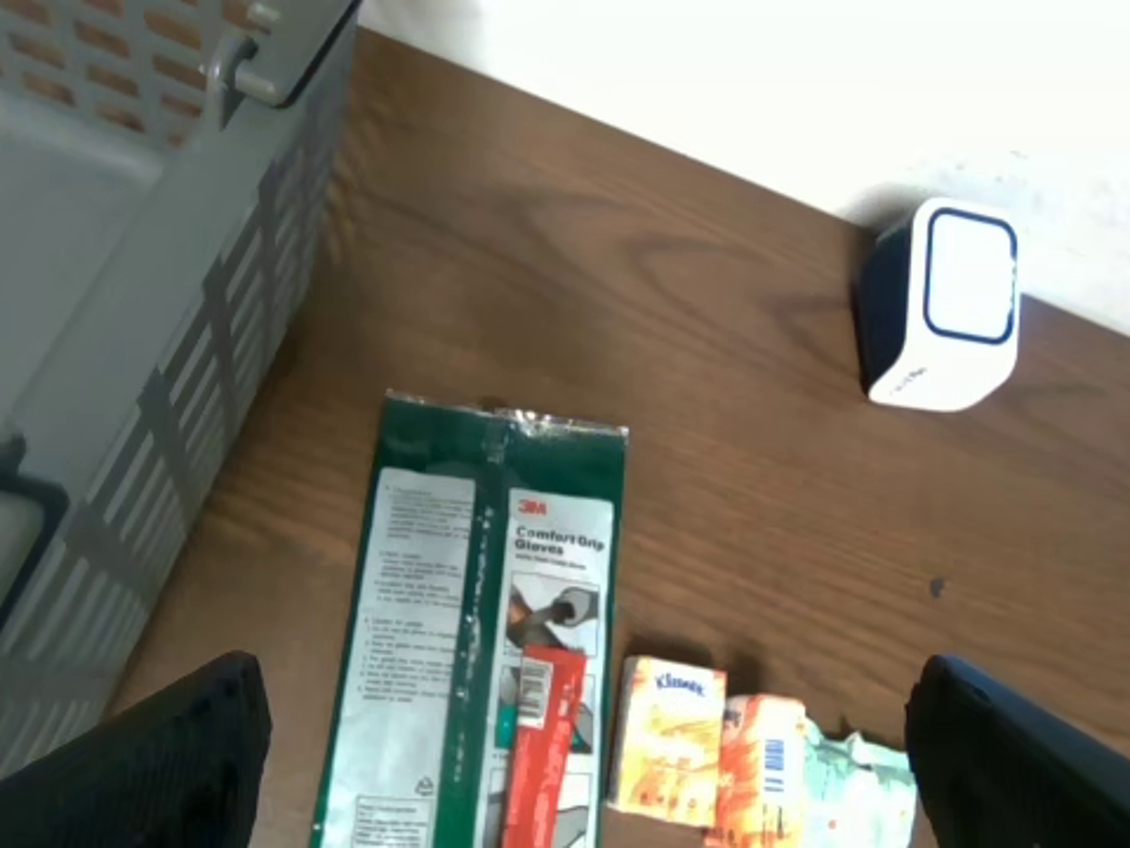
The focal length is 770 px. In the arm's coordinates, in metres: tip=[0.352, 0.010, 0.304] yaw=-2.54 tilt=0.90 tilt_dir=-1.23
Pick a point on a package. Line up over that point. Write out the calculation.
Package: pixel (495, 491)
Spot straight below the gripper: (379, 736)
Gap right in the image: about 0.049 m
Gap up in the image: about 0.126 m
Image right, in the arm's axes = (cos(yaw), sin(yaw)) = (cos(-2.54), sin(-2.54)) = (-0.824, -0.566)
Image up, in the arm's axes = (-sin(yaw), cos(yaw)) = (0.566, -0.824)
Move = gap right * image right + gap up * image up = 0.049 * (-0.824, -0.566) + 0.126 * (0.566, -0.824) = (0.031, -0.132) m
Goal = tip + move = (0.352, 0.010) + (0.031, -0.132) = (0.383, -0.122) m
Length of the move = sqrt(0.031^2 + (-0.132)^2) = 0.136 m
Lined up before moving (within 0.02 m)? 0.136 >= 0.02, so no
